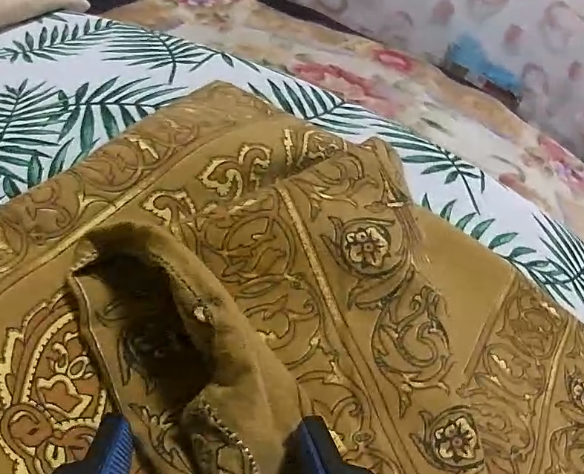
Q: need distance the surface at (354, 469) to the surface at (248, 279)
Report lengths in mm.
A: About 72 millimetres apart.
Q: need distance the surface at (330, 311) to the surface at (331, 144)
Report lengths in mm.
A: About 93 millimetres apart.
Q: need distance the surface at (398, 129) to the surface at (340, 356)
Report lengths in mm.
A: About 206 millimetres apart.
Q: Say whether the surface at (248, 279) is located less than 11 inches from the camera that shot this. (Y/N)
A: Y
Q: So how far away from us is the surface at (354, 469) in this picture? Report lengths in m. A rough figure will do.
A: Somewhere near 0.09 metres.
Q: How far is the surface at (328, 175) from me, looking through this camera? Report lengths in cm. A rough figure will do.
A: 17 centimetres or so.
